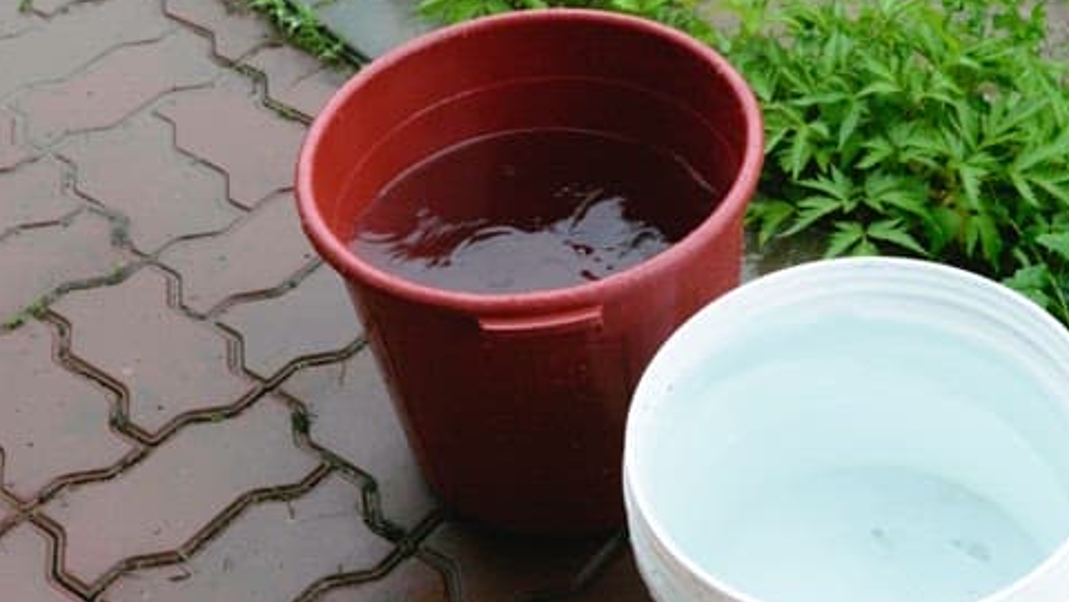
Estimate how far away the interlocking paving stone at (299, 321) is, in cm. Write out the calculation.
Endpoints: (243, 354), (352, 305)
Physical size: about 21.3 cm
Apparent size = sqrt((352 - 243)^2 + (354 - 305)^2) = 120 px
Focal length: about 1430 px
Distance = focal length * physical size / apparent size = 1430 * 21.3 / 120 = 253.8 cm
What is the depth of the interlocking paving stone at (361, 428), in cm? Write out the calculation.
Endpoints: (326, 365), (402, 529)
Physical size: about 30.2 cm
Apparent size = sqrt((402 - 326)^2 + (529 - 365)^2) = 181 px
Distance = focal length * physical size / apparent size = 1430 * 30.2 / 181 = 238.6 cm
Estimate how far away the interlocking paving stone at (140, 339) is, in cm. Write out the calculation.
Endpoints: (53, 308), (250, 387)
Physical size: about 37.4 cm
Apparent size = sqrt((250 - 53)^2 + (387 - 308)^2) = 212 px
Distance = focal length * physical size / apparent size = 1430 * 37.4 / 212 = 252.3 cm
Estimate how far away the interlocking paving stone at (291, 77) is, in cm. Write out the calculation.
Endpoints: (245, 59), (336, 90)
Physical size: about 20.2 cm
Apparent size = sqrt((336 - 245)^2 + (90 - 59)^2) = 96 px
Distance = focal length * physical size / apparent size = 1430 * 20.2 / 96 = 300.9 cm
